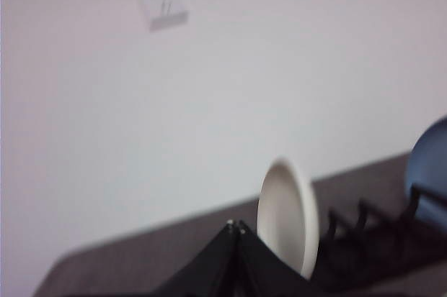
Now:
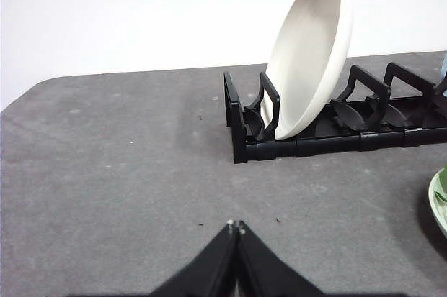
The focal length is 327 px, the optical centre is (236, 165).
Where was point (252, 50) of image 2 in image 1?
[241, 189]
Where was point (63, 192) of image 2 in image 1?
out of view
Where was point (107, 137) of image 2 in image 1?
out of view
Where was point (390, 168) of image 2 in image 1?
out of view
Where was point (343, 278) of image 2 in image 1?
out of view
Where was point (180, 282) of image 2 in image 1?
on the gripper
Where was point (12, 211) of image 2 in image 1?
out of view
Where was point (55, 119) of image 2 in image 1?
out of view
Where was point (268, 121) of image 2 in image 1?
hidden
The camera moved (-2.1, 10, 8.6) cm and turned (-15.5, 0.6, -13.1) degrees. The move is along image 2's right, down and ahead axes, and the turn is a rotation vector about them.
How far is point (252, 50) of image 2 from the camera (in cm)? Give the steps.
Same point in image 1: (241, 189)
Lens distortion: small
Without the rotation = (241, 189) rotated by (15.5, -0.6, 13.1) degrees = (242, 101)
Shift in y = 101 − 50 = 51 px
Pixels from centre = 101 − 165 = -64 px
Depth = (focal length × move down − pixels from centre × move ahead) / shift = (327 × 10 − (-64) × 8.6) / 51 = (3270 − (-550.4)) / 51 = 3820.4 / 51 = 74.9 cm
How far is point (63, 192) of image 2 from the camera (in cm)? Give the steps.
Same point in image 1: out of view, so can't triangulate
Depth ≈ 35.9 cm
